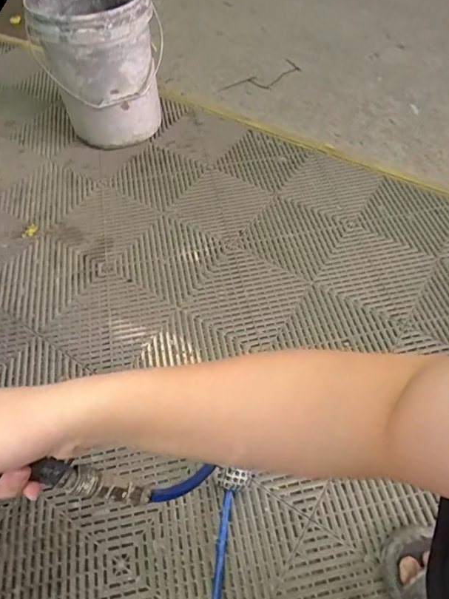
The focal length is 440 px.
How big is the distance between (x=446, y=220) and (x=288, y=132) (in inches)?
22.17

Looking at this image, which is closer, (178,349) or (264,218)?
(178,349)

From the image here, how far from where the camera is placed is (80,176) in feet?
3.963

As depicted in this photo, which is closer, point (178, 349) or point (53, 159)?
point (178, 349)

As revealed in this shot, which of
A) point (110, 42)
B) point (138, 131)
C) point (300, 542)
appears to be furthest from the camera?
point (138, 131)

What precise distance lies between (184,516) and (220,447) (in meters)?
0.444

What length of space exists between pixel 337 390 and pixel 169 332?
623 millimetres

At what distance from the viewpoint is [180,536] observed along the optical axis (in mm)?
691

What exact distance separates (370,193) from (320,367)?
0.950 meters

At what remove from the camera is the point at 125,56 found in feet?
3.510

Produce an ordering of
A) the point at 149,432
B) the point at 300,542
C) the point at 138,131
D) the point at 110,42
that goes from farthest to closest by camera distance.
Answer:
1. the point at 138,131
2. the point at 110,42
3. the point at 300,542
4. the point at 149,432

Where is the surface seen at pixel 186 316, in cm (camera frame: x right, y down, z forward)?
(-8.0, 3.5, 93.6)

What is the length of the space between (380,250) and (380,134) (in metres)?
0.578

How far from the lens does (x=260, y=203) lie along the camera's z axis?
1149mm

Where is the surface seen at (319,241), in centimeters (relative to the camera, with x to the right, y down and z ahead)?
(23.0, -14.2, 106.1)

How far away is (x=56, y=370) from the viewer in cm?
86.6

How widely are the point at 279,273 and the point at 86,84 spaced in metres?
0.674

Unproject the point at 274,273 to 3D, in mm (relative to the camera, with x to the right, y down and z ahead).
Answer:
(113, -59, 999)

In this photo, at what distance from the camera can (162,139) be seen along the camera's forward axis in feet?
4.264

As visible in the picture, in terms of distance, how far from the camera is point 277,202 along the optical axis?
1.155 meters

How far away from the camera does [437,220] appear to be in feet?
3.425

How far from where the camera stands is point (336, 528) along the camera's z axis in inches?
26.71

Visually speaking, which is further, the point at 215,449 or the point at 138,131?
the point at 138,131
